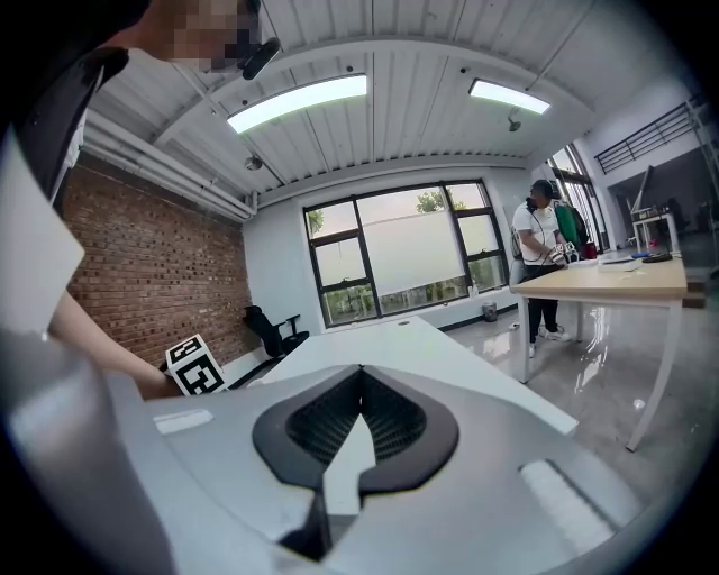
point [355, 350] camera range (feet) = 1.9
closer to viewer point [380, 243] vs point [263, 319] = point [263, 319]
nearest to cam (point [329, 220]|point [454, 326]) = point [454, 326]
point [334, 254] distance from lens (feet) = 9.0
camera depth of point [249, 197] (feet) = 7.6
